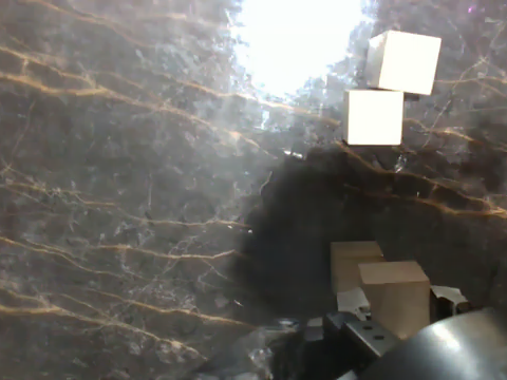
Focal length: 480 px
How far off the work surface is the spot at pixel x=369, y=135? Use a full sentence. The spot at pixel x=369, y=135 is 1.1 in above the work surface.
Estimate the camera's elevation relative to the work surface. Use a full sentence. The camera is 11.3 in above the work surface.
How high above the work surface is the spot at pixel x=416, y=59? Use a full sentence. Relative to the work surface, the height of the spot at pixel x=416, y=59 is 1.2 in.
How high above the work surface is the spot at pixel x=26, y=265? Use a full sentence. The spot at pixel x=26, y=265 is 0.0 in above the work surface.
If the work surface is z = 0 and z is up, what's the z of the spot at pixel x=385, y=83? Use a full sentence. Relative to the work surface, the height of the spot at pixel x=385, y=83 is 1.2 in.
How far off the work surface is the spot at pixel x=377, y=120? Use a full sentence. Measured up from the work surface, the spot at pixel x=377, y=120 is at 1.2 in.
